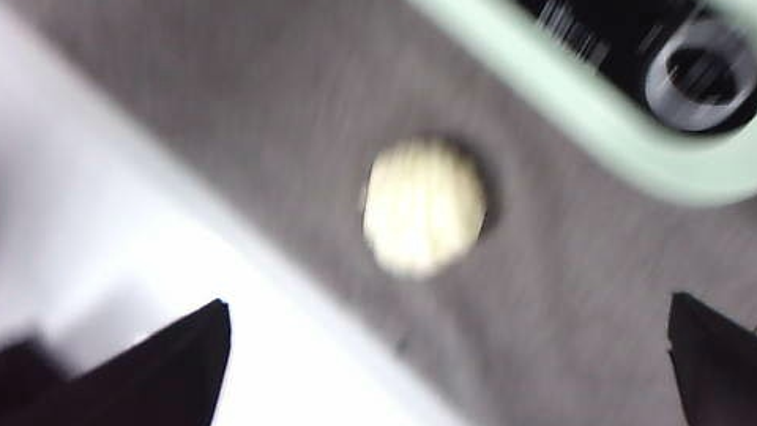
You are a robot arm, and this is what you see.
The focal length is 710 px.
Please estimate the fingertips' distance from the pleated bun. [cm] Tell me briefly.
17.7 centimetres.
